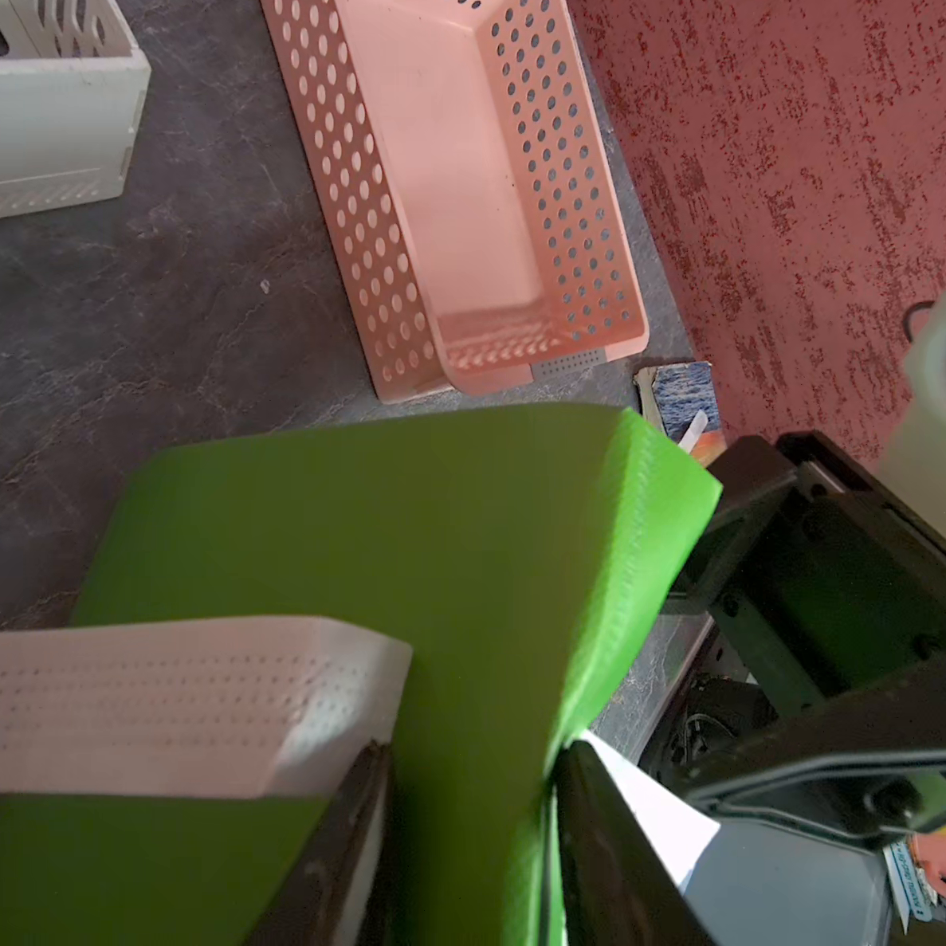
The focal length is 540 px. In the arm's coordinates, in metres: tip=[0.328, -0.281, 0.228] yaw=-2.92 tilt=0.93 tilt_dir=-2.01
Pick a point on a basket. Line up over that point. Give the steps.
Basket: at (437, 87)
Where the gripper would land: (476, 767)
Error right in the image ≈ 0.128 m (measured in the arm's xy plane; from this camera angle, the point appears left of the landing spot)
Error up in the image ≈ 0.380 m
Image right, in the arm's axes = (cos(yaw), sin(yaw)) = (cos(-2.92), sin(-2.92)) = (-0.976, -0.220)
Image up, in the arm's axes = (-sin(yaw), cos(yaw)) = (0.220, -0.976)
Move = error right × image right + error up × image up = 0.128 × (-0.976, -0.220) + 0.380 × (0.220, -0.976) = (-0.041, -0.399) m
Target = tip + move = (0.328, -0.281) + (-0.041, -0.399) = (0.287, -0.680) m
Length of the move = √((-0.041)² + (-0.399)²) = 0.401 m
Lined up to begin with (within 0.02 m)? 0.401 ≥ 0.02, so no
